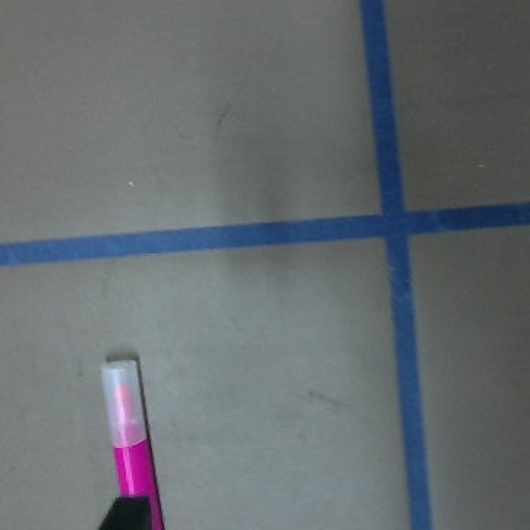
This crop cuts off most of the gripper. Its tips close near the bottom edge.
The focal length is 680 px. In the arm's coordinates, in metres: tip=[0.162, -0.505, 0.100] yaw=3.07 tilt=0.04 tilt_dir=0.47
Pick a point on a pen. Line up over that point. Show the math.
Pen: at (117, 374)
Where the gripper would land: (343, 354)
Gap right in the image ≈ -0.099 m
Gap up in the image ≈ -0.008 m
Image right, in the arm's axes = (cos(yaw), sin(yaw)) = (cos(3.07), sin(3.07)) = (-0.997, 0.072)
Image up, in the arm's axes = (-sin(yaw), cos(yaw)) = (-0.072, -0.997)
Move = gap right × image right + gap up × image up = -0.099 × (-0.997, 0.072) + (-0.008) × (-0.072, -0.997) = (0.099, 0.001) m
Target = tip + move = (0.162, -0.505) + (0.099, 0.001) = (0.261, -0.504) m
Length of the move = √(0.099² + 0.001²) = 0.099 m
Lined up already (within 0.02 m)? 0.099 ≥ 0.02, so no
